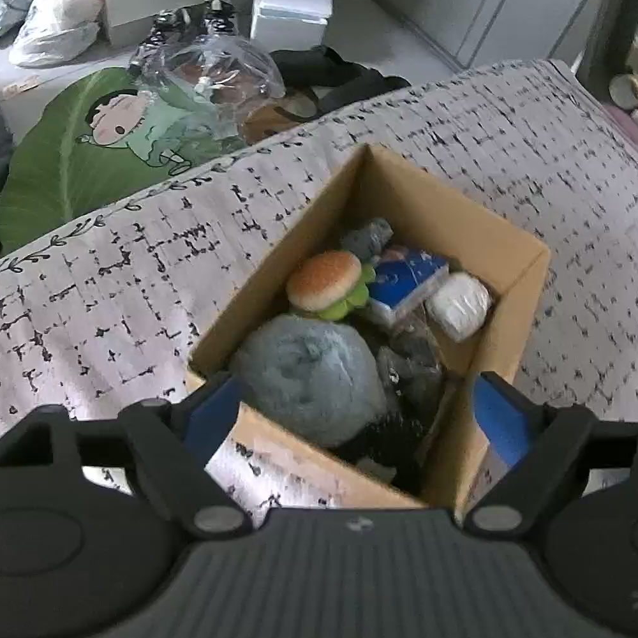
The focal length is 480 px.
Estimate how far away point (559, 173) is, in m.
0.49
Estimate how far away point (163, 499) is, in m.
0.06
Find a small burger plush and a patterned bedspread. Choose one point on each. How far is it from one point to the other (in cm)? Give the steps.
Small burger plush: pixel (326, 285), depth ≈ 28.7 cm
Patterned bedspread: pixel (89, 319), depth ≈ 29.3 cm
Offset across the image ≈ 17.0 cm
Depth offset = 29.3 − 28.7 = 0.6 cm
Distance = √(offset across the image² + depth offset²) = √(17.0² + 0.6²) = 17.0 cm
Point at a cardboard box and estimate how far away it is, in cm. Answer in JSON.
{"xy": [429, 216], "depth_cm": 33.8}
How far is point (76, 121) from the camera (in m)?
0.90
